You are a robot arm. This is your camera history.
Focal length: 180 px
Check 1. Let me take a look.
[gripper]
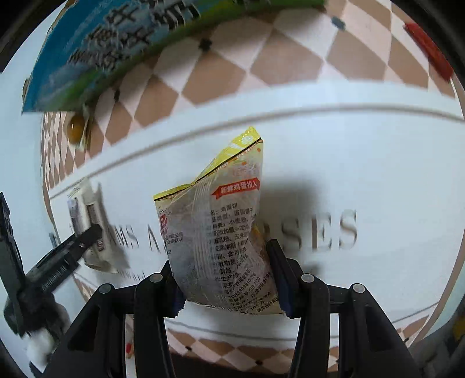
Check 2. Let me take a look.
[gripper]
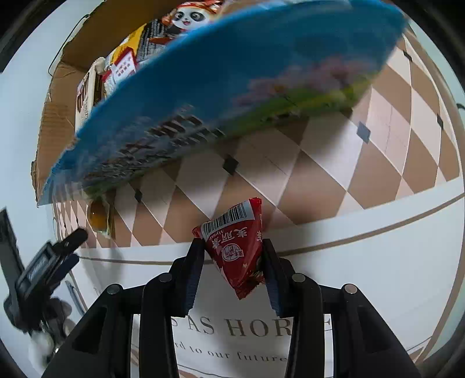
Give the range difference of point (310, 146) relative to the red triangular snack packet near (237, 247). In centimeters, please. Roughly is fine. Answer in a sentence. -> Point (310, 146) is farther by 3 centimeters.
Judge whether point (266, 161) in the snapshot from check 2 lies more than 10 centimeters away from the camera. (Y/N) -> Y
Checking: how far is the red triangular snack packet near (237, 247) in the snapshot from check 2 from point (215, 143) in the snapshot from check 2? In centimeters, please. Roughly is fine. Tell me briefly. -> Around 9 centimeters.
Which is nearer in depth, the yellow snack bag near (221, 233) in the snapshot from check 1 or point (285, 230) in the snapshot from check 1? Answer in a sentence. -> I'd say the yellow snack bag near (221, 233) in the snapshot from check 1.
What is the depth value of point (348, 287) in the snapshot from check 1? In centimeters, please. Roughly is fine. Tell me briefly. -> 11 centimeters.
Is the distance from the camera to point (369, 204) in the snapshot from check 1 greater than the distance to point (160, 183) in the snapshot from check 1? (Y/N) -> N
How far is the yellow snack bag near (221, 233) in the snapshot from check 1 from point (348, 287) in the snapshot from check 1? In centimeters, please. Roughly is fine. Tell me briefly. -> About 12 centimeters, straight-line.
